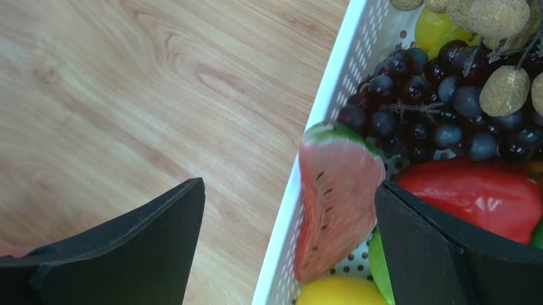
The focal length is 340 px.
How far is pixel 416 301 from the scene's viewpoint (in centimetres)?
9.9

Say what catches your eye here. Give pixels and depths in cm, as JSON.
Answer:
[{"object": "white basket", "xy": [336, 86], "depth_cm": 20.3}]

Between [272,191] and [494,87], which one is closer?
[494,87]

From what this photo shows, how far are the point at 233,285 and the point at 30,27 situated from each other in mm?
328

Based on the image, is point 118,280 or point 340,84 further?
point 340,84

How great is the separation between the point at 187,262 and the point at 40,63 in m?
0.33

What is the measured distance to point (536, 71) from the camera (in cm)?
17.0

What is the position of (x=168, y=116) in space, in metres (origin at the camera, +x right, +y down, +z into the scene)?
(-0.096, -0.034, 0.324)

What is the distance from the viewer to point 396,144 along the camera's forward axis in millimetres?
239

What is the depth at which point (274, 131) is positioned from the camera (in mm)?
302

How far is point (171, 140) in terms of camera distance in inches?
12.82

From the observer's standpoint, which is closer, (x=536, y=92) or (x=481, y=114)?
(x=536, y=92)

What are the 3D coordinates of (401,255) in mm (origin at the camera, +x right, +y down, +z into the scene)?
(43, 34, 111)

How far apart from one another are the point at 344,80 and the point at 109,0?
0.825 feet

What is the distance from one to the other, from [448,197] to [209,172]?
20.2 centimetres

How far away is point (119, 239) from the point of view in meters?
0.09

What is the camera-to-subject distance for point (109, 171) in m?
0.34

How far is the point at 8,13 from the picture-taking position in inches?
13.92
